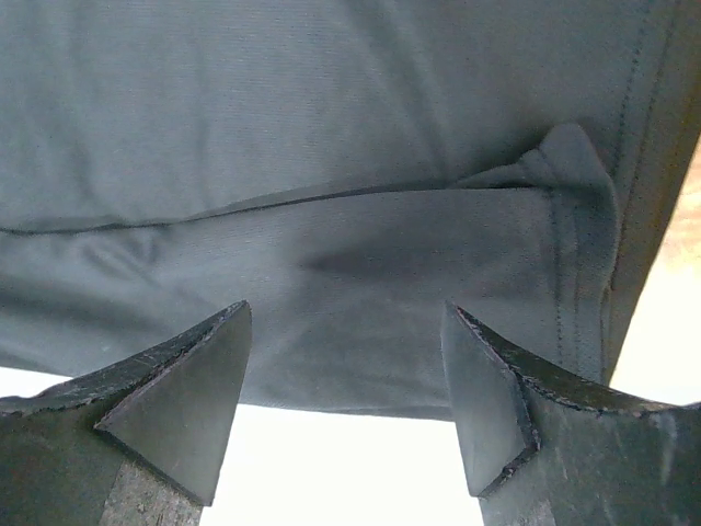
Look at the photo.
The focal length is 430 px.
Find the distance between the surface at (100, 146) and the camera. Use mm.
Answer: Depth: 169 mm.
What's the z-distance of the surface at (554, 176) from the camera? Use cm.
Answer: Roughly 14.5 cm from the viewpoint.
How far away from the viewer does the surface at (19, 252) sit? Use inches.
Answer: Looks like 7.9 in.
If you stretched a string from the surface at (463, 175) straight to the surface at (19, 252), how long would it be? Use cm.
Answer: Around 20.4 cm.
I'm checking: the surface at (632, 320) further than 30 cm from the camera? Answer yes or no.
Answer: No
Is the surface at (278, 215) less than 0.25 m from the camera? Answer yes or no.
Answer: Yes
